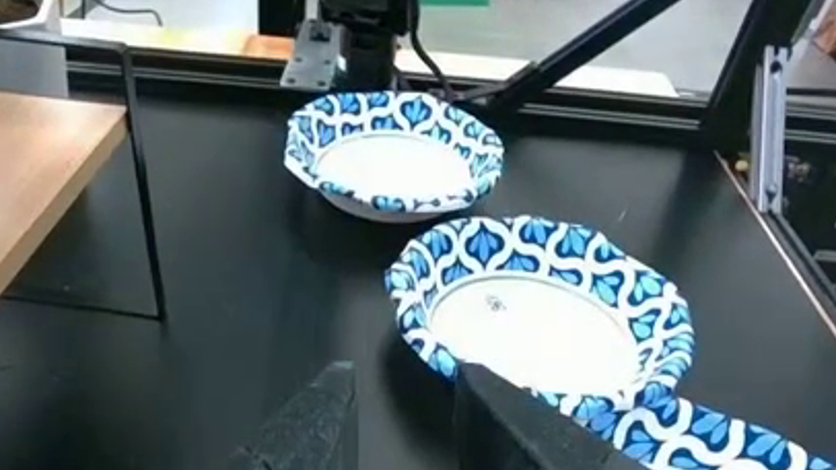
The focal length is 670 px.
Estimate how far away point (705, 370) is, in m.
0.44
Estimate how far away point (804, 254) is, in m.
0.54
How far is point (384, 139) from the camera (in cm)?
60.2
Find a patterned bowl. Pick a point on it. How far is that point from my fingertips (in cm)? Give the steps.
Where the fingertips would meet: pixel (409, 392), depth ≈ 11.0 cm
Patterned bowl: pixel (390, 151), depth ≈ 59.2 cm
Forward = object depth − fingertip depth = 59.2 − 11.0 = 48.2 cm
Right of the fingertips ≈ 2.7 cm
Down from the fingertips ≈ -12.9 cm
Distance = √(forward² + right² + down²) = √(48.2² + 2.7² + (-12.9)²) = 50.0 cm
